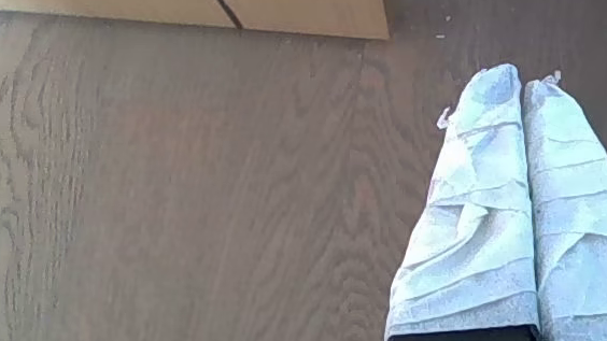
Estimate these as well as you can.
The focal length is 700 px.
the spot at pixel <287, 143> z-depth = 736 millimetres
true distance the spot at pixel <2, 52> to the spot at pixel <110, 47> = 112 millimetres
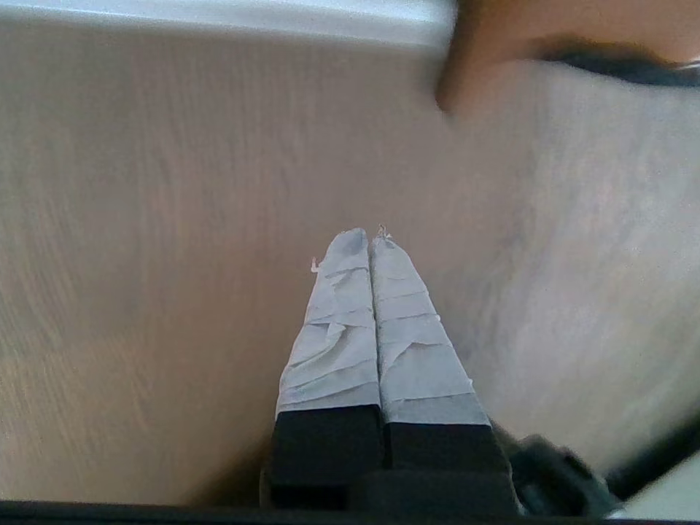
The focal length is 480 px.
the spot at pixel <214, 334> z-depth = 422 millimetres
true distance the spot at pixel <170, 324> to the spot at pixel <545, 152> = 471 millimetres
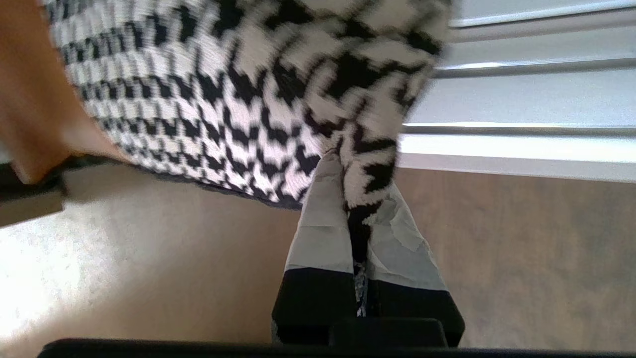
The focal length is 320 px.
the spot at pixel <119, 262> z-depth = 630 millimetres
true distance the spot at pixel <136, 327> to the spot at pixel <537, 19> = 809 millimetres
